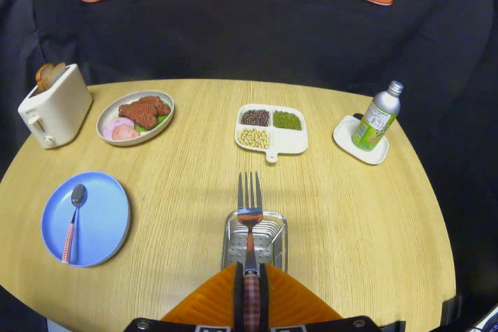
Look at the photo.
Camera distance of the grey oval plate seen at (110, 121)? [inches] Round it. 19 in
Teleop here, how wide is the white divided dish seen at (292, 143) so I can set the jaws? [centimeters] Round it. 16 cm
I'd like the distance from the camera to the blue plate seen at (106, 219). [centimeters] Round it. 34 cm
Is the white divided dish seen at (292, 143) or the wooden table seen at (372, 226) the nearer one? the wooden table
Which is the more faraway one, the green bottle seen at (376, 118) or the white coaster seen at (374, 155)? the white coaster
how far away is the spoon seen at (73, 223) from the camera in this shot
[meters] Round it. 0.31 m
